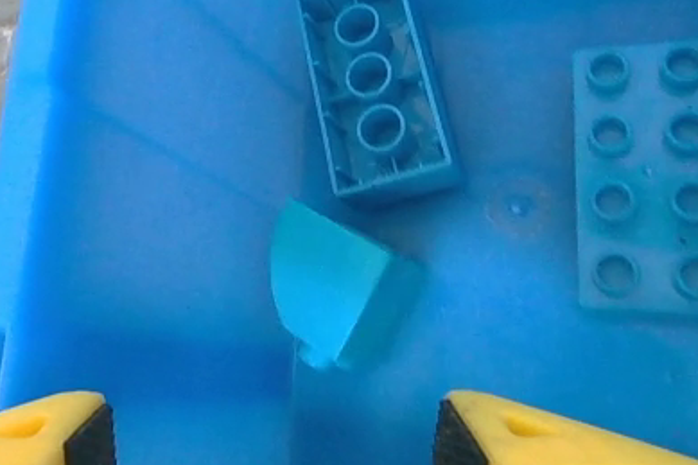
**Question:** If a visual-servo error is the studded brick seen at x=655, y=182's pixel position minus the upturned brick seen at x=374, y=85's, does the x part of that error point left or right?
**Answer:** right

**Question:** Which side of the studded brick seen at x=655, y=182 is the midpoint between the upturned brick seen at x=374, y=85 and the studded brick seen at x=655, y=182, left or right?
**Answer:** left

